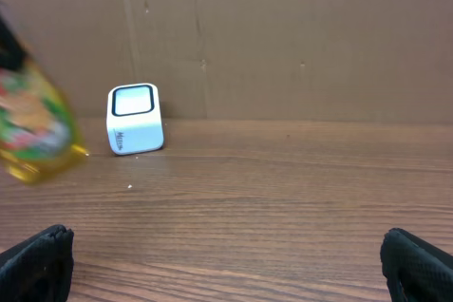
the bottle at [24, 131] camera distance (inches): 8.7
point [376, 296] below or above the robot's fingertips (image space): below
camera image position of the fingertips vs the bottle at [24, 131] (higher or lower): lower
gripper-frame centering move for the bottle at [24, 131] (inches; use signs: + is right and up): -6.0, -0.9
